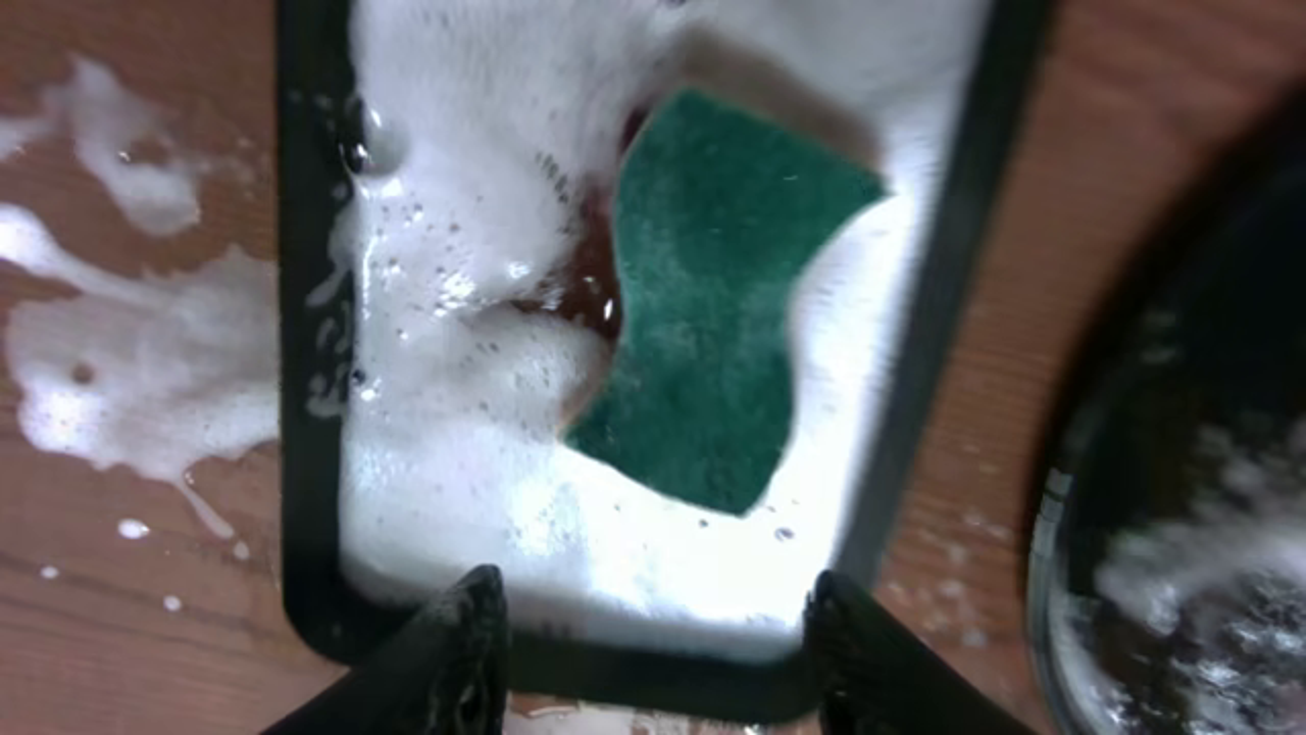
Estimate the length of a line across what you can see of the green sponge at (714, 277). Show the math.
True size ~ 11.1 cm
Edge pixels: (637, 478), (774, 124)
Size in the image = sqrt((774 - 637)**2 + (478 - 124)**2) = 380 px
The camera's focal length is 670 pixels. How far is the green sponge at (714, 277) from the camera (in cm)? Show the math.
Distance = focal length * true size / size in the image = 670 * 11.1 / 380 = 19.6 cm
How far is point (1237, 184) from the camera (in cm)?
21.0
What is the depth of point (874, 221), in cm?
20.1
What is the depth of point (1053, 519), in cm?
24.0
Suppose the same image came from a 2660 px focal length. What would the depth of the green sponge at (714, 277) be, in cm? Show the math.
Distance = focal length * true size / size in the image = 2660 * 11.1 / 380 = 77.7 cm
